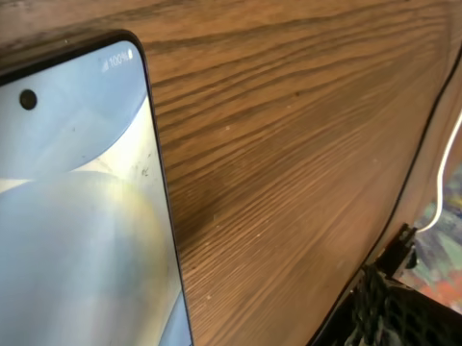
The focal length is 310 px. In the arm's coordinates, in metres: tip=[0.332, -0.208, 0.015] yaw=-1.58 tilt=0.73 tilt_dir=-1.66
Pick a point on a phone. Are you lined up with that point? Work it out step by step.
Phone: pixel (43, 264)
Going straight down, the gripper lands at: (158, 235)
Error right in the image ≈ -0.038 m
Error up in the image ≈ 0.013 m, ignoring height (the point only appears below the landing spot because of the viewpoint)
Image right, in the arm's axes = (cos(yaw), sin(yaw)) = (cos(-1.58), sin(-1.58)) = (-0.009, -1.000)
Image up, in the arm's axes = (-sin(yaw), cos(yaw)) = (1.000, -0.009)
Move = error right × image right + error up × image up = -0.038 × (-0.009, -1.000) + 0.013 × (1.000, -0.009) = (0.013, 0.038) m
New position = tip + move = (0.332, -0.208) + (0.013, 0.038) = (0.345, -0.170) m
Distance to move = √(0.013² + 0.038²) = 0.040 m
Lined up (within 0.02 m)? 0.040 ≥ 0.02, so no
